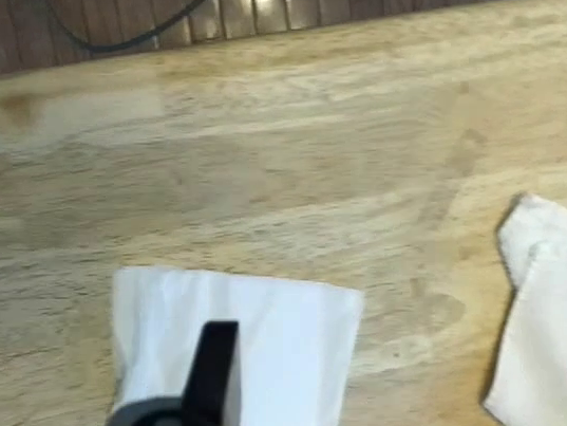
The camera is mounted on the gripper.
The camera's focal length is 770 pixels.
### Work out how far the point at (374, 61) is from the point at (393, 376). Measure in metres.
0.219

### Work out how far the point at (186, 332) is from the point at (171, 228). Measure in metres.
0.069

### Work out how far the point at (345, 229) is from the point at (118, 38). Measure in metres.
0.943

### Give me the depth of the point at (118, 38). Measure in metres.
1.349

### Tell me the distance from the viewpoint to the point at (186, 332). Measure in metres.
0.507

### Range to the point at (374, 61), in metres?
0.498

